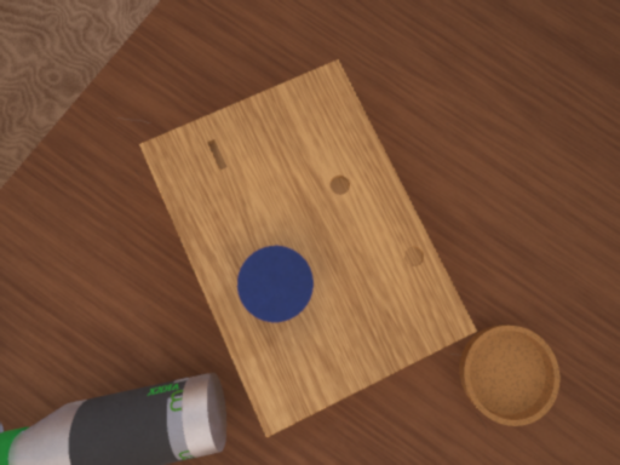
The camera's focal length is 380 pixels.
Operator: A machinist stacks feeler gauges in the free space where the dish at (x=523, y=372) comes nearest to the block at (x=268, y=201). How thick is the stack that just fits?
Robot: 0.015 metres
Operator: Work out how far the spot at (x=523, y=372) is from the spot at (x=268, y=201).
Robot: 0.222 metres
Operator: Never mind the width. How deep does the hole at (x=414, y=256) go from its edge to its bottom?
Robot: 0.004 metres
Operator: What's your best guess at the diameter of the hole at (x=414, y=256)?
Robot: 0.013 metres
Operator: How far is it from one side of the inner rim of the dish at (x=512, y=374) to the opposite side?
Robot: 0.060 metres
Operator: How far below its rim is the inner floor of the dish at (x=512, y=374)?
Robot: 0.009 metres
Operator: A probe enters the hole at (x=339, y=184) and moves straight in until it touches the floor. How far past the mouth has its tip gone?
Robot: 0.007 metres
